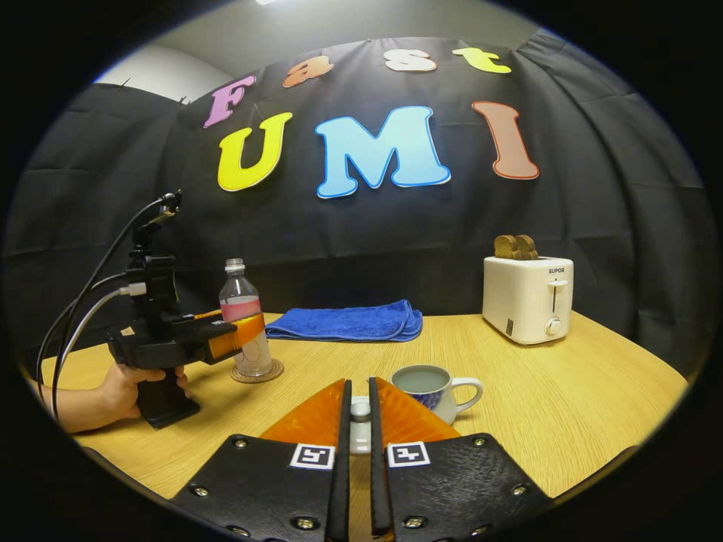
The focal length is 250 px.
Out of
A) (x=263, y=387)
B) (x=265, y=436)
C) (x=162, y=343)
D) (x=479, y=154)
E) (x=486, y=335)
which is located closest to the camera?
(x=265, y=436)

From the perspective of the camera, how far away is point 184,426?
0.168 m

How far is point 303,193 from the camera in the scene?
0.606 metres

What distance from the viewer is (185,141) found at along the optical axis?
64.8 cm

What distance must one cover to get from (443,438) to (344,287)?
0.553 m

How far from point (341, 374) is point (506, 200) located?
0.578 meters

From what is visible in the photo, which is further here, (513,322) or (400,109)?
(400,109)

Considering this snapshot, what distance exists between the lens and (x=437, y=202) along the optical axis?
543 mm

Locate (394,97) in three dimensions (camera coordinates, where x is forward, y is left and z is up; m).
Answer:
(0.531, -0.099, 0.583)

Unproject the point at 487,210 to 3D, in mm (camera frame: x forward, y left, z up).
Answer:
(522, -311, 171)

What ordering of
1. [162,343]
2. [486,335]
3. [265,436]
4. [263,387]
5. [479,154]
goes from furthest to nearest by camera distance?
[479,154], [486,335], [263,387], [162,343], [265,436]

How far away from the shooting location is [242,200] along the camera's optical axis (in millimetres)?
645

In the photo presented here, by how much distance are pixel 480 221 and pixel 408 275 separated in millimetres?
237

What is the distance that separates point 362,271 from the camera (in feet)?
1.972

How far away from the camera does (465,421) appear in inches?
7.33

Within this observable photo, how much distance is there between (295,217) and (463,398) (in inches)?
23.34

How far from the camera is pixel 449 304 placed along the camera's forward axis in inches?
22.31

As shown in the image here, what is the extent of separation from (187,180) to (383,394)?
38.67 inches

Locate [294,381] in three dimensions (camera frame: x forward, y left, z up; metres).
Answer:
(0.309, 0.098, -0.183)

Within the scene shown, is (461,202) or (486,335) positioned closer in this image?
(486,335)

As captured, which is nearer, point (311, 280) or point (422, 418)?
point (422, 418)

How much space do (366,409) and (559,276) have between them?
380 millimetres

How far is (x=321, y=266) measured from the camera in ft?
2.039
